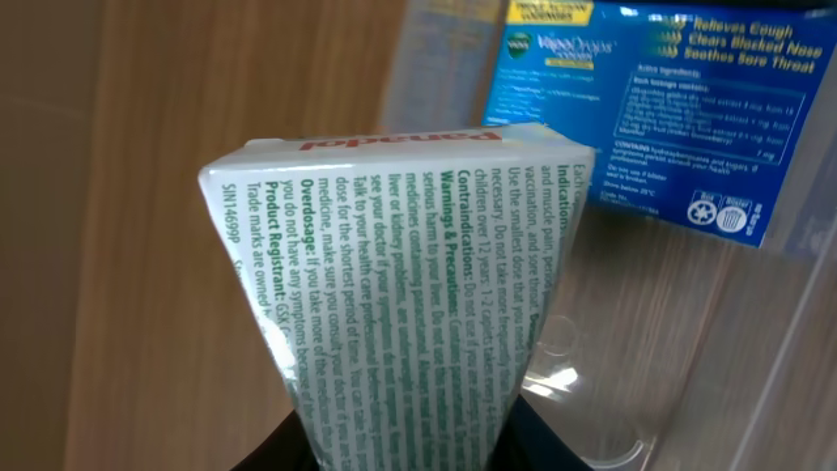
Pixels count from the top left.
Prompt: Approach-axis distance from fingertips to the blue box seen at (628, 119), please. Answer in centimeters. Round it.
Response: 9 centimeters

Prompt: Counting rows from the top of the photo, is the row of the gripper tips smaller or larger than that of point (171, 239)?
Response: Larger

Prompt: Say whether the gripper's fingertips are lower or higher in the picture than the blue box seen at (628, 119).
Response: Lower

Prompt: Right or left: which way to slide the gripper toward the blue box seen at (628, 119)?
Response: Right

